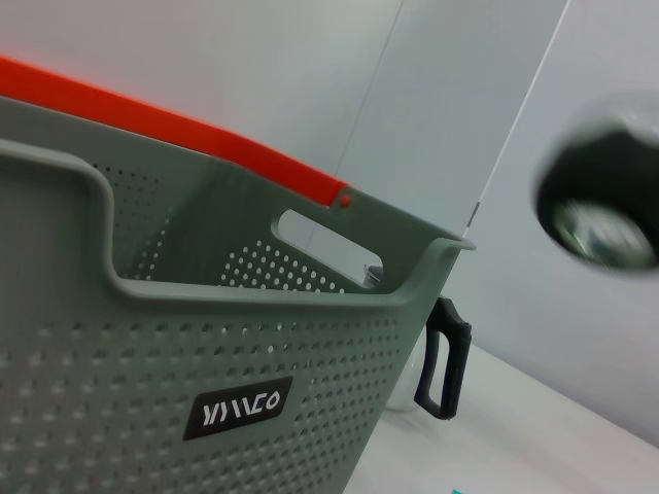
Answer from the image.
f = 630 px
In this picture, how far from the camera is the spot at 517,80? Answer: 914mm
Is the gap between the camera and the spot at 373,327 smaller than 190mm? Return a boolean. Answer: False
How far is the spot at 431,178 to the storage bin at 206,340? Answer: 654mm
Determine whether the spot at 473,117 or the spot at 326,304 is closer to the camera. Answer: The spot at 326,304
